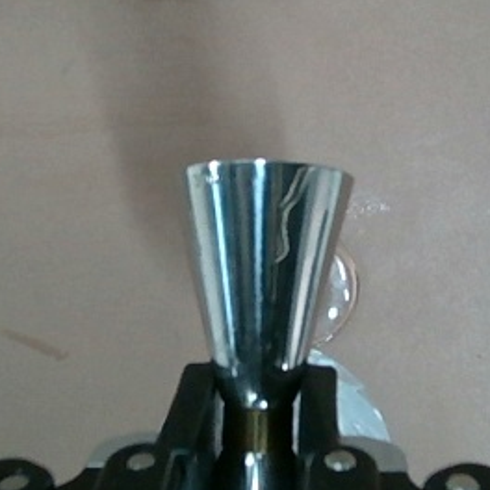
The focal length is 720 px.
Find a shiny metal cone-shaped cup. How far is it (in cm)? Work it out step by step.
Location: (266, 219)
Endpoints: (269, 160), (269, 409)
Apparent size = 409 - 160 = 249 px
True size ≈ 5.0 cm
Depth = focal length · true size / apparent size = 720 · 5.0 / 249 = 14.5 cm
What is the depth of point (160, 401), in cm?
38.0
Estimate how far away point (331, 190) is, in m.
0.147
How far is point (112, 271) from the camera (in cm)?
36.1
